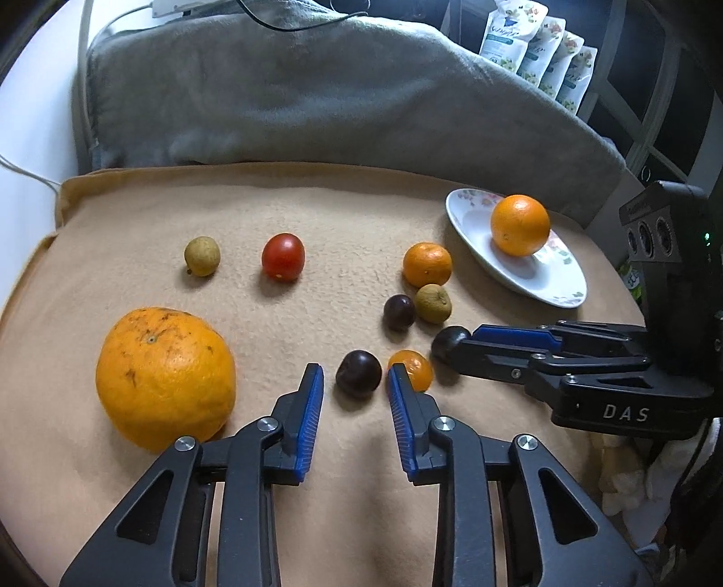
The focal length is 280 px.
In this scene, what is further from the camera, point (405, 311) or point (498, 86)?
point (498, 86)

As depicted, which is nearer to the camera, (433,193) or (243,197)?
(243,197)

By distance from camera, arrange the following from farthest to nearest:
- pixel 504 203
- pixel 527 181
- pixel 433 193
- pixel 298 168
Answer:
pixel 527 181 > pixel 433 193 > pixel 298 168 > pixel 504 203

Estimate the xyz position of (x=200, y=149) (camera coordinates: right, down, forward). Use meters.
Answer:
(-0.162, -0.157, 0.225)

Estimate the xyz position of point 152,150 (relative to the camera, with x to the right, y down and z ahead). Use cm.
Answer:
(-22.7, -16.7, 21.3)

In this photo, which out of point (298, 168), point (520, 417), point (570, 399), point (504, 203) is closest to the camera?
point (570, 399)

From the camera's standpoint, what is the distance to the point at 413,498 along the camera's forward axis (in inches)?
4.40

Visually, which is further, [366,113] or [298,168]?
[298,168]

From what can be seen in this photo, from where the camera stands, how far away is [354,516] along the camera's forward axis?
102 millimetres

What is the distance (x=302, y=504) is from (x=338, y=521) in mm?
19

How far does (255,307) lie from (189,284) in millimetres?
54

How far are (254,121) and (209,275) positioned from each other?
15.5cm

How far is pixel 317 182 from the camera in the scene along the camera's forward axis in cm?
26.9

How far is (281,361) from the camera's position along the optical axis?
0.150 meters

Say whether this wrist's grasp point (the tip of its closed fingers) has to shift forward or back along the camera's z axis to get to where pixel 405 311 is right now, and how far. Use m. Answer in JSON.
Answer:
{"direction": "forward", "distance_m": 0.040}

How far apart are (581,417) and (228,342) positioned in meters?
0.177

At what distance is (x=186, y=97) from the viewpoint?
18.3cm

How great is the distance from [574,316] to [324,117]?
1.061 feet

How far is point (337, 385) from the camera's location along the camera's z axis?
0.147 metres

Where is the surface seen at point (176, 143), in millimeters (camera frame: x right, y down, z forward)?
(-192, -168, 217)

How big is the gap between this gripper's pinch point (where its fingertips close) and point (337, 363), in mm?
28

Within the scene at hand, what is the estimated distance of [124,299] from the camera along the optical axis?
0.479ft

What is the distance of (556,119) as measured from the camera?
241mm

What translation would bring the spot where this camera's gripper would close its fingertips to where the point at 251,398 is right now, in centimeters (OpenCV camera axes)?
(-5.5, 1.7, 0.2)

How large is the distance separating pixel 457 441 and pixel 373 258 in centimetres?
16.8

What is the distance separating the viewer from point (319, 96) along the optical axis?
21.0 centimetres

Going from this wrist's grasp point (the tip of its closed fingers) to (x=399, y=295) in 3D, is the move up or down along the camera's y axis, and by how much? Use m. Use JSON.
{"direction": "up", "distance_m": 0.038}
